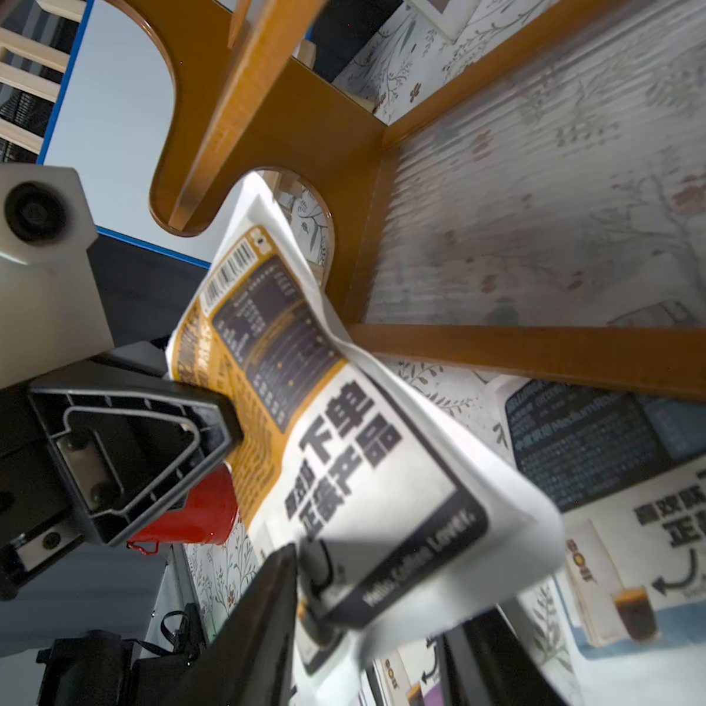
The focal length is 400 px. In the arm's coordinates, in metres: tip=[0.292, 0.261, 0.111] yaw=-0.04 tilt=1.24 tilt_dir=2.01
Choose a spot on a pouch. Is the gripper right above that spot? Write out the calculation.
Pouch: pixel (353, 439)
Where the gripper would land: (588, 584)
Gap right in the image ≈ 0.025 m, after correcting for the viewing angle (in raw pixels, the point is left of the landing spot)
Gap up in the image ≈ 0.019 m
Image right, in the arm's axes = (cos(yaw), sin(yaw)) = (cos(-0.04), sin(-0.04)) = (0.999, -0.040)
Image up, in the arm's axes = (-sin(yaw), cos(yaw)) = (0.040, 0.999)
Move = gap right × image right + gap up × image up = 0.025 × (0.999, -0.040) + 0.019 × (0.040, 0.999) = (0.026, 0.018) m
New position = tip + move = (0.292, 0.261) + (0.026, 0.018) = (0.318, 0.279) m
Length of the move = √(0.026² + 0.018²) = 0.032 m
Lined up (within 0.02 m)? 0.032 ≥ 0.02, so no
